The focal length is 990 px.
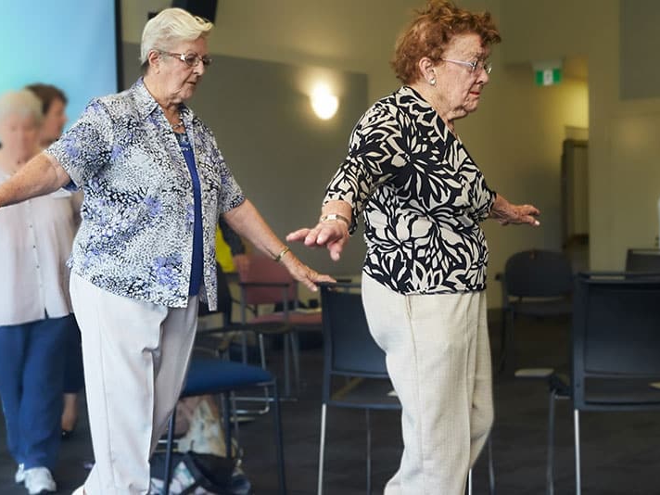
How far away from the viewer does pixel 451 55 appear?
2.49 m

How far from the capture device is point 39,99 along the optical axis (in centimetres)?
730

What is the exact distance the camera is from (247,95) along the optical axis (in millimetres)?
8658

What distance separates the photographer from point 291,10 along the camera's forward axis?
9.13m

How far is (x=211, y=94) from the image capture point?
8359mm

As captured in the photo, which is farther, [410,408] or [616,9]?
[616,9]

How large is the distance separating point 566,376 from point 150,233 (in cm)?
161

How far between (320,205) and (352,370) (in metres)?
5.78

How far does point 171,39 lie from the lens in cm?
285

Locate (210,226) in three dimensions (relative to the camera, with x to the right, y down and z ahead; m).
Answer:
(-0.35, -0.06, 2.90)

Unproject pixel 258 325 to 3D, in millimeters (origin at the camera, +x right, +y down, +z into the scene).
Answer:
(-403, 440, 5579)

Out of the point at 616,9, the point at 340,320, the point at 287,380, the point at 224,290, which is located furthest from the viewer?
the point at 616,9

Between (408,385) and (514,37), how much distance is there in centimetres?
937

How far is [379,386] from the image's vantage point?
3748 millimetres

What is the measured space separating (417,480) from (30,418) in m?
2.38

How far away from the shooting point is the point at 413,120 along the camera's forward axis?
2.37 meters

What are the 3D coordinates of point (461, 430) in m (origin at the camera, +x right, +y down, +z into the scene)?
(0.32, 0.45, 2.44)

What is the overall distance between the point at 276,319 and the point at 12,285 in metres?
2.62

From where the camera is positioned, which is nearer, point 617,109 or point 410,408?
point 410,408

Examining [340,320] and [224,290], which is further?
[224,290]

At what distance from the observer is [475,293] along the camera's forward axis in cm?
245

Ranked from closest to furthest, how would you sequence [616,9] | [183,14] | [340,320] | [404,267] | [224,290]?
[404,267]
[183,14]
[340,320]
[224,290]
[616,9]

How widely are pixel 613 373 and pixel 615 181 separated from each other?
7.82 metres
